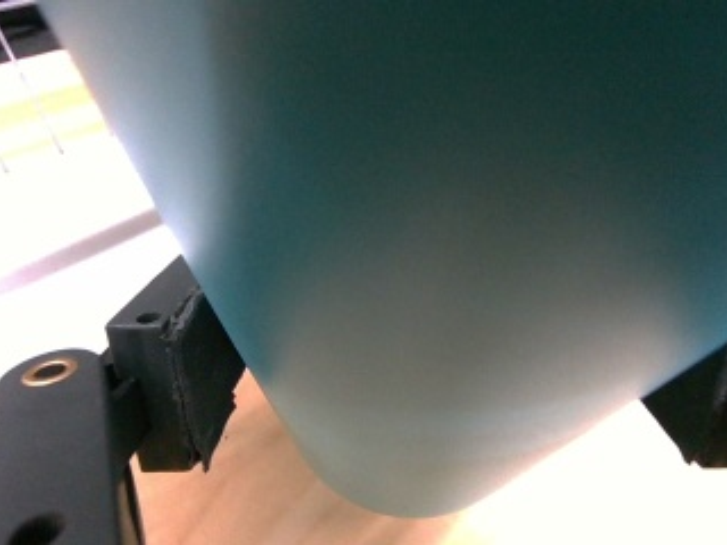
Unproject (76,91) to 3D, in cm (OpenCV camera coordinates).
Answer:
(-17.9, -11.3, 31.9)

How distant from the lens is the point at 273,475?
170 millimetres

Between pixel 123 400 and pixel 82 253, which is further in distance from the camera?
pixel 82 253

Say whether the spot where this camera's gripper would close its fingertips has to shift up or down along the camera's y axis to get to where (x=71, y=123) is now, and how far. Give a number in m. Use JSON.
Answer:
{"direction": "up", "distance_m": 0.082}

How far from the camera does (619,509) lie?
6.37 inches

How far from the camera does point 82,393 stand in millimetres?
67

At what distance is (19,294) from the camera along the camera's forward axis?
0.20m

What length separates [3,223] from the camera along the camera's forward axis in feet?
0.73

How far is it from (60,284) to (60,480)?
175 mm

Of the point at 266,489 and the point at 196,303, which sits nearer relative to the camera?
the point at 196,303

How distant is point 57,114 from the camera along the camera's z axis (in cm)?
30.2

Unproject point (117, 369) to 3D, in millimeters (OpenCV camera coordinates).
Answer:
(-38, 15, 78)

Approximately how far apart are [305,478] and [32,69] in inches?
12.88

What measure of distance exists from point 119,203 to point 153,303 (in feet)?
0.58

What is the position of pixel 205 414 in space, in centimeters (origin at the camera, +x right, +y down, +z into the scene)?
(-2.7, 2.4, 8.5)

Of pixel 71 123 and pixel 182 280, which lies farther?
pixel 71 123

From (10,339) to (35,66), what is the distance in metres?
0.23

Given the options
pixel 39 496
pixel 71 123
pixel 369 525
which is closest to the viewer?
pixel 39 496

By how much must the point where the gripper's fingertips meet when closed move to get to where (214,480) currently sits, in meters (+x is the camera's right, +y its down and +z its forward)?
(-0.061, 0.074, 0.061)

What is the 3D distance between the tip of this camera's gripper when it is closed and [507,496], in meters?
0.11

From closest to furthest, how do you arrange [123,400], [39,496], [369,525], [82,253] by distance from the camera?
1. [39,496]
2. [123,400]
3. [369,525]
4. [82,253]

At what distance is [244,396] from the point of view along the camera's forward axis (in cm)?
18.9

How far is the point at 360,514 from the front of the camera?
0.16m

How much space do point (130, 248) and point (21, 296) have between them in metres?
0.04

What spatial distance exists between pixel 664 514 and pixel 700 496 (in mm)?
17

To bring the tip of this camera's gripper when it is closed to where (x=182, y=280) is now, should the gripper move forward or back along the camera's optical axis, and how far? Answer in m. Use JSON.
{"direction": "back", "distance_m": 0.020}

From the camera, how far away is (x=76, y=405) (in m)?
0.07
